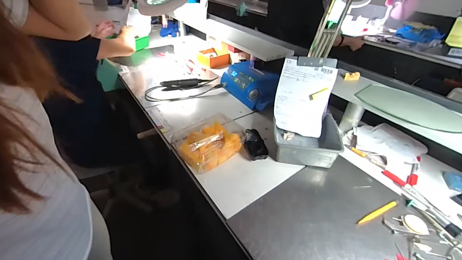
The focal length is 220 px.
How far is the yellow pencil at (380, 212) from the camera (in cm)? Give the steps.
Edge pixels: (356, 224), (398, 201)
True span parallel to the image plane ≈ 9.5 cm
Apparent span = √((398 − 356)² + (224 − 201)²) = 48 px
Distance = focal length × true span ÷ apparent span = 220 × 9.5 ÷ 48 = 43.5 cm
